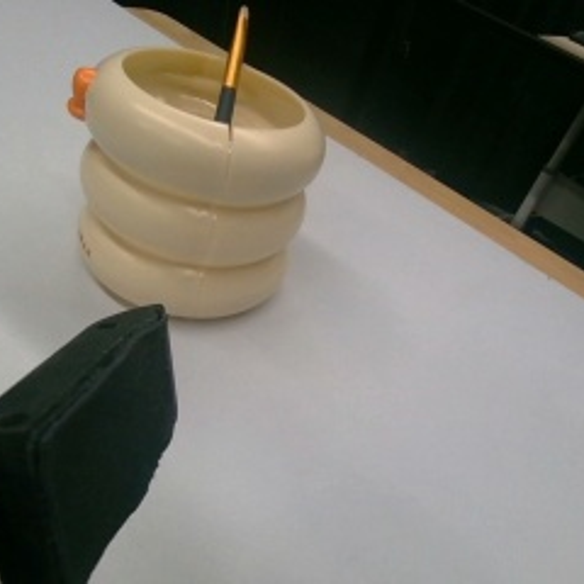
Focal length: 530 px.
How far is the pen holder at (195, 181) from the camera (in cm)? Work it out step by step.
Physical span ≈ 9.7 cm
Edge pixels: (82, 152), (302, 217)
Span in the image = √((302 − 82)² + (217 − 152)²) = 229 px
Depth = focal length × physical span ÷ span in the image = 530 × 9.7 ÷ 229 = 22.4 cm
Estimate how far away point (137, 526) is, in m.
0.177
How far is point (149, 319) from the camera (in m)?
0.085
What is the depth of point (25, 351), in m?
0.212
